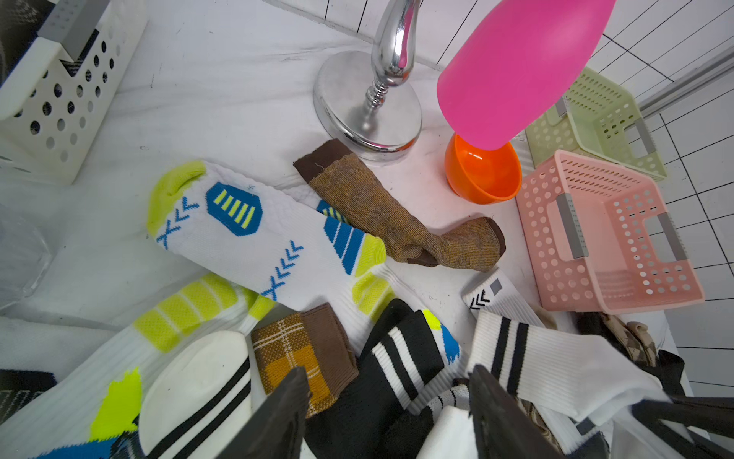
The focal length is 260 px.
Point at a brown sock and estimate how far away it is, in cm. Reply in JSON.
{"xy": [332, 169], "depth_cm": 25.2}
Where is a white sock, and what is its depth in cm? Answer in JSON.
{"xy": [562, 370], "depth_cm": 24.2}
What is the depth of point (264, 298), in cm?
20.9
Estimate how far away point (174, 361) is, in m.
0.167
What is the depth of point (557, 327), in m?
0.345
